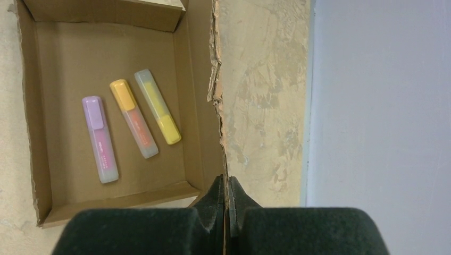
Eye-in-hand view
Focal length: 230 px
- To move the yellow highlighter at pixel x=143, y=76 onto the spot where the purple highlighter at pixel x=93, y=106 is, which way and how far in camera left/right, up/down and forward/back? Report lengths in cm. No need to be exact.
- left by 6 centimetres, down by 5 centimetres and back by 3 centimetres
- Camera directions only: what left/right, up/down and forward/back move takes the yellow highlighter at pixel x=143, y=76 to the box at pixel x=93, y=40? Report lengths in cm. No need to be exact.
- left by 6 centimetres, up by 5 centimetres and back by 2 centimetres
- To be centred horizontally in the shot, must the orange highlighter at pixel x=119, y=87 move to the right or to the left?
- right
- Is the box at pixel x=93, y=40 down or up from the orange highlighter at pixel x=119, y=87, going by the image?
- up
